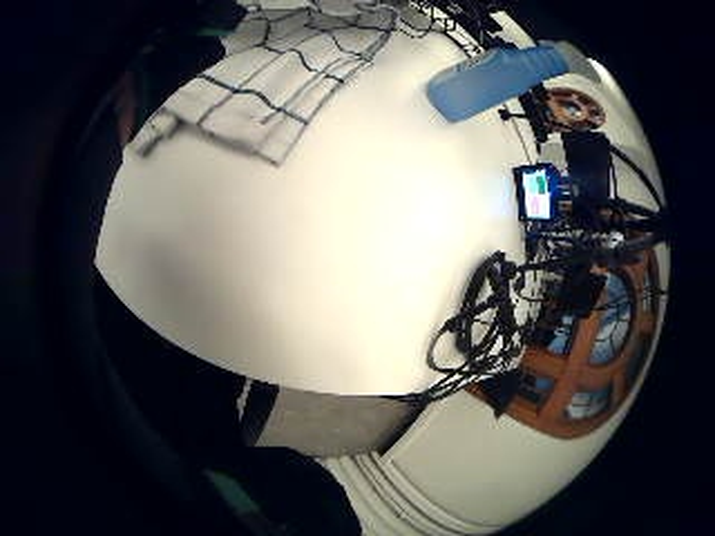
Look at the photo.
<question>Need the closer of pixel [452, 322] and pixel [327, 242] to the camera.</question>
<answer>pixel [327, 242]</answer>
<question>Estimate how far from the lens pixel [316, 275] is.</question>
<answer>13.0 centimetres</answer>
<question>Say the depth of pixel [327, 199].</question>
<answer>12.9 centimetres</answer>
<question>So how far away from us is pixel [316, 362] in this picture?</question>
<answer>13.5 centimetres</answer>
